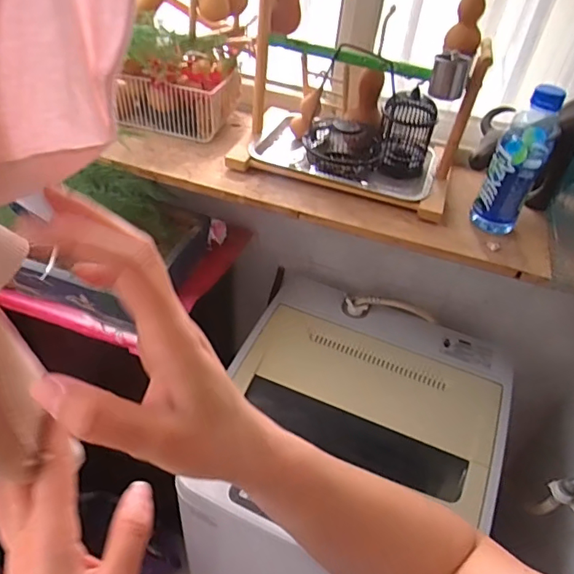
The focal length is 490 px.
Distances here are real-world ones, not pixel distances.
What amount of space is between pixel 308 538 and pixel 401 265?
0.775 meters

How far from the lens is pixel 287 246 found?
104.1cm

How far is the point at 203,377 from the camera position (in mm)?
230

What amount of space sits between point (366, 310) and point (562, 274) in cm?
37.8

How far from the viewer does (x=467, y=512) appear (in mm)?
703

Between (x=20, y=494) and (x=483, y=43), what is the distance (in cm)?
74.4

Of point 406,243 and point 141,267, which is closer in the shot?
point 141,267

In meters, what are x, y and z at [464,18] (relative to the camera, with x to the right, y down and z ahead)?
(0.242, -0.364, 0.670)

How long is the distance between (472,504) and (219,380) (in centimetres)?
63.9

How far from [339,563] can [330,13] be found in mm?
904

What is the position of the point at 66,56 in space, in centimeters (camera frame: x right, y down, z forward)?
(-12.0, -12.6, 27.6)

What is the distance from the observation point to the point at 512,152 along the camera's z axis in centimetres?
65.3

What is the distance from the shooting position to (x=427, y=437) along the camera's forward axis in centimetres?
78.5

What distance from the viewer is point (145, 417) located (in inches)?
8.21

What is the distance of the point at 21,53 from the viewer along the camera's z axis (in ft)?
0.887

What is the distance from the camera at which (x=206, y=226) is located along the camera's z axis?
898mm

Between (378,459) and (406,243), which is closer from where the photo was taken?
(406,243)

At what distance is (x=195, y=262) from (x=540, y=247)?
57.0 centimetres

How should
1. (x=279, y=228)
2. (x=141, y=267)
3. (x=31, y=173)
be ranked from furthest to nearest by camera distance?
(x=279, y=228)
(x=31, y=173)
(x=141, y=267)

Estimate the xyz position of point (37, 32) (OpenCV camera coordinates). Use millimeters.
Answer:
(-131, -133, 266)

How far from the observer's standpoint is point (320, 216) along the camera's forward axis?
0.740m

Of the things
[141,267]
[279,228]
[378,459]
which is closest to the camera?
[141,267]

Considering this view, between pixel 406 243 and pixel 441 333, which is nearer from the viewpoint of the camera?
pixel 406 243
